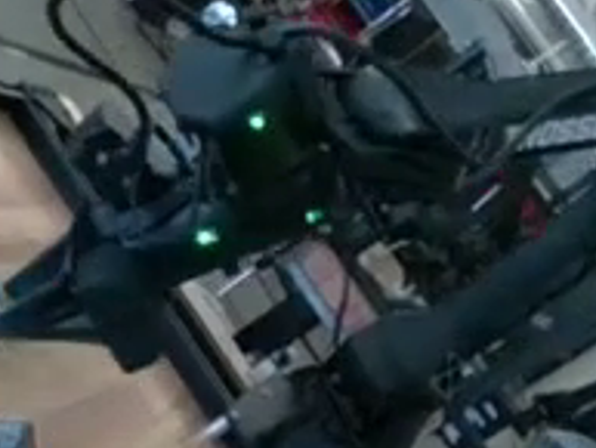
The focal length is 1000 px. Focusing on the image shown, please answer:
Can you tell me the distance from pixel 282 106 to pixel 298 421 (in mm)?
361

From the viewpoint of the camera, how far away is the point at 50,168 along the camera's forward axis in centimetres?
82.1

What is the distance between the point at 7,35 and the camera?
381.4 centimetres

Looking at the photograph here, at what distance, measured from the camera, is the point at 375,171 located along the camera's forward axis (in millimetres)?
542

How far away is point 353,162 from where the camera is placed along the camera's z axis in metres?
0.537

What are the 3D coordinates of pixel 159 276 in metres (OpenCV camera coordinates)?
(-0.077, 0.029, 0.544)

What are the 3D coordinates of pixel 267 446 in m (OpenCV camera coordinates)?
(-0.026, 0.178, 0.787)

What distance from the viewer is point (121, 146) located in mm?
541

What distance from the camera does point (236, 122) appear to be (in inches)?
19.54

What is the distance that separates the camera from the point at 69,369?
24.67 inches

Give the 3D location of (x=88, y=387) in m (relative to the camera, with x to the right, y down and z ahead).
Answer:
(-0.137, 0.106, 0.633)

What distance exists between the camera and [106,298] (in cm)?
49.9

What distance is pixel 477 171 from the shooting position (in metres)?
0.578
